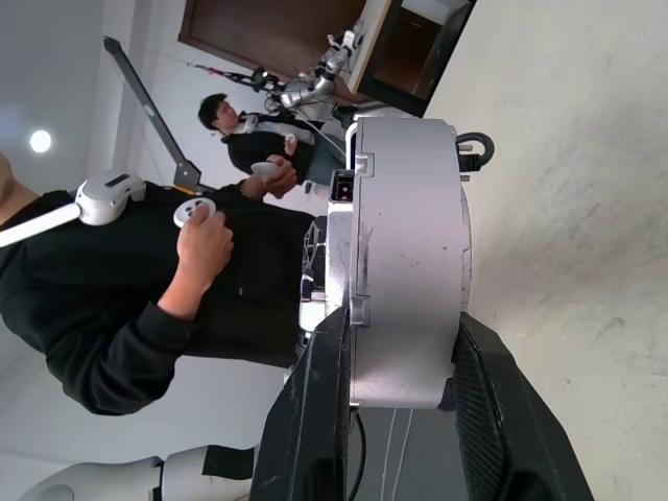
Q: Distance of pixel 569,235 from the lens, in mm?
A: 247mm
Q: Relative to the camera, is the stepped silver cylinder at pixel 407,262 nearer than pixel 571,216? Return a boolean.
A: True
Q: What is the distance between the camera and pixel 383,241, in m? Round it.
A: 0.09m
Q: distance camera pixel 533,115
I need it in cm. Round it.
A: 32cm
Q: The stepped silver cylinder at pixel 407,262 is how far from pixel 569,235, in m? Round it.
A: 0.20m
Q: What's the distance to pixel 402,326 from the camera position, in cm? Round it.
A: 9cm
